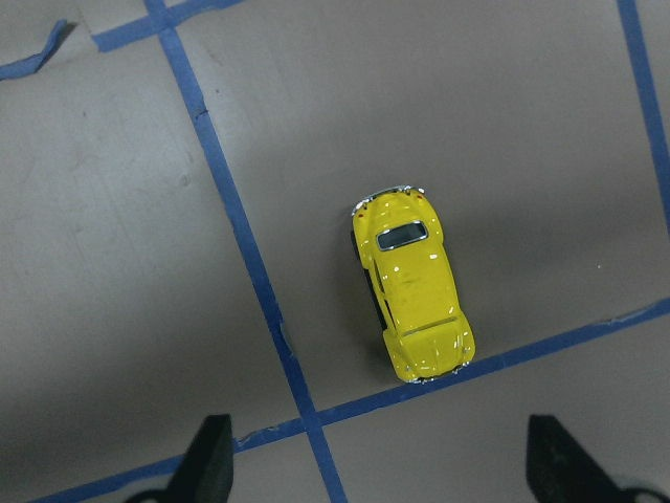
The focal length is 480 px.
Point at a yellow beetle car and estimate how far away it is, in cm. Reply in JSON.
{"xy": [396, 236], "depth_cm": 24.4}
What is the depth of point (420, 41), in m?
0.25
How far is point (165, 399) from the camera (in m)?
0.28
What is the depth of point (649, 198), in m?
0.27
